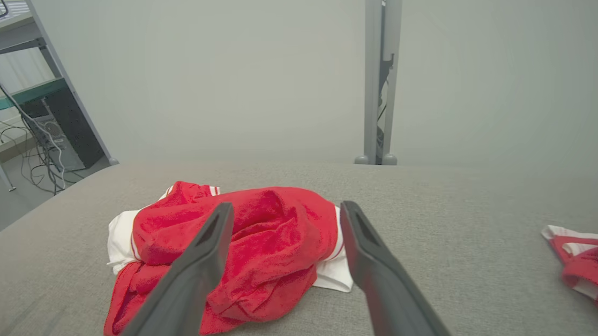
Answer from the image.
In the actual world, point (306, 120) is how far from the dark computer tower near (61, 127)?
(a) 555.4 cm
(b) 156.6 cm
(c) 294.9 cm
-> (b)
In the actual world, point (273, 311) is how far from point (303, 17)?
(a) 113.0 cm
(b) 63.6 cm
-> (b)
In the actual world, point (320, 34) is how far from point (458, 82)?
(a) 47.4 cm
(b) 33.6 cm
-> (b)
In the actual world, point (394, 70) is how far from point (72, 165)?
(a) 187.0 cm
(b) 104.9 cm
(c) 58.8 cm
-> (a)
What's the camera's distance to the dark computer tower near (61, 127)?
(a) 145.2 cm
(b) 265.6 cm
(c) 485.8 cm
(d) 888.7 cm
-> (a)
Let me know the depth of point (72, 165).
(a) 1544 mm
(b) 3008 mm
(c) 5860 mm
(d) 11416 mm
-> (a)
